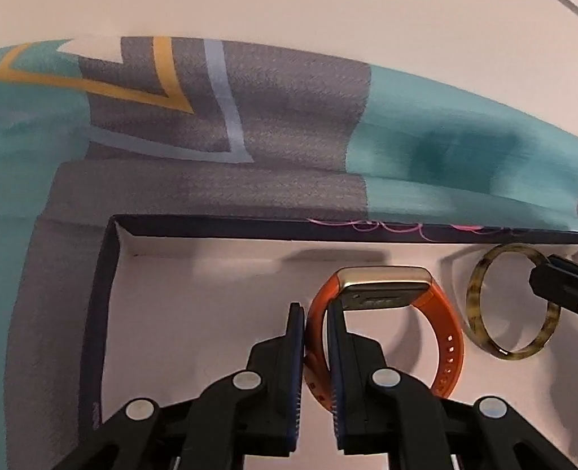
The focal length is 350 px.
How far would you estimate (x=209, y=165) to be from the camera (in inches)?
6.92

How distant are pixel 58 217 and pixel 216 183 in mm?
83

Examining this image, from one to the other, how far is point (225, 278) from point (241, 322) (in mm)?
20

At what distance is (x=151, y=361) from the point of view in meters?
0.12

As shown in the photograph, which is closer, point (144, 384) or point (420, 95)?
point (144, 384)

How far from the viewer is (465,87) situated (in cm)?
19.3

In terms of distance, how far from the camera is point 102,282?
11.2 centimetres

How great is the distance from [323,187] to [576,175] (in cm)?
24.4

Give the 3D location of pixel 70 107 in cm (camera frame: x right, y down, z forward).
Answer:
(-13.9, -7.8, 17.7)

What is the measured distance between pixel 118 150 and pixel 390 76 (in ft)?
0.56

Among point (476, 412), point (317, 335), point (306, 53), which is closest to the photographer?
point (476, 412)

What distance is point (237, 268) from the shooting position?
146 mm

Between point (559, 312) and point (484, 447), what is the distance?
14.4 centimetres

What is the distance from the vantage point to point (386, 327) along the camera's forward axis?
0.482 ft

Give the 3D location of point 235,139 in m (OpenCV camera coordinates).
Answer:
(-0.033, -0.058, 0.207)

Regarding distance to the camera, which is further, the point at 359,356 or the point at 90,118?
the point at 90,118

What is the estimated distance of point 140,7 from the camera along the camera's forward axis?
14.9cm

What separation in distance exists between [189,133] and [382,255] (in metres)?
0.13

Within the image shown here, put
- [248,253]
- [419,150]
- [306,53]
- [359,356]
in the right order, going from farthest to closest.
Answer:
[419,150], [306,53], [248,253], [359,356]

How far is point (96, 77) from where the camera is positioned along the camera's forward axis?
163mm

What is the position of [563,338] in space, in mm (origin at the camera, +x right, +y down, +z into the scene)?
(168, 67, 159)

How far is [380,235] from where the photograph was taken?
5.67 inches

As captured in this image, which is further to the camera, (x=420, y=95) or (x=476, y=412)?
(x=420, y=95)
